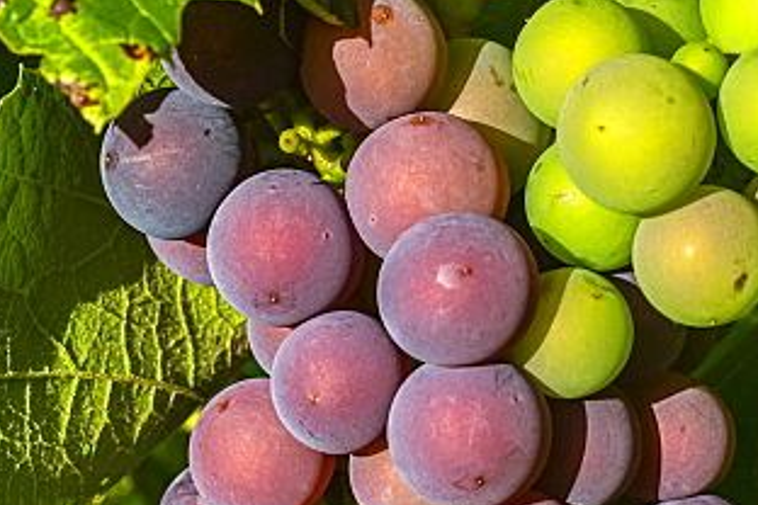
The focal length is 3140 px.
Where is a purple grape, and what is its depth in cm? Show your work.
Pixel: (421, 176)
Edge pixels: (346, 200), (494, 154)
Size in pixels = √((494 − 346)² + (200 − 154)²) = 155 px
True size ≈ 1.5 cm
Depth = focal length × true size / size in pixels = 3140 × 1.5 / 155 = 30.4 cm
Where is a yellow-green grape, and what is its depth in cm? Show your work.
Pixel: (637, 132)
Edge pixels: (611, 210), (659, 61)
Size in pixels = √((659 − 611)² + (210 − 61)²) = 157 px
True size ≈ 1.5 cm
Depth = focal length × true size / size in pixels = 3140 × 1.5 / 157 = 30.0 cm
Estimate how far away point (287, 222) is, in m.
0.304
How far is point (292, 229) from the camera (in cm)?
30.4
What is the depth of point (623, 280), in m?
0.314
